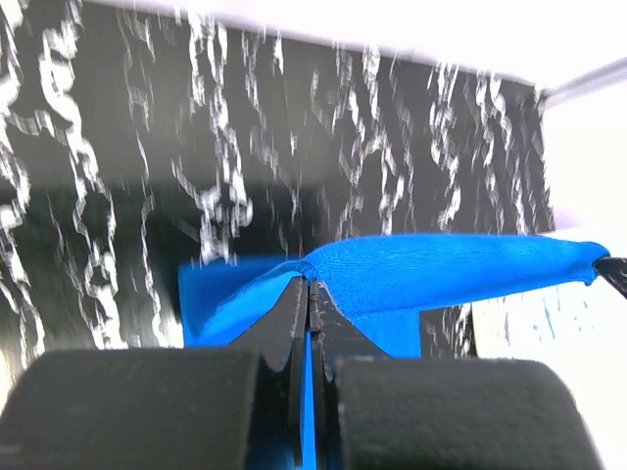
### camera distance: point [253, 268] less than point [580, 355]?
Yes

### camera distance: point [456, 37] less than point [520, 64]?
Yes

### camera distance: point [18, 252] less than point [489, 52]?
Yes

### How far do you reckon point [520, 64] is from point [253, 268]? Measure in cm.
Approximately 55.2 centimetres

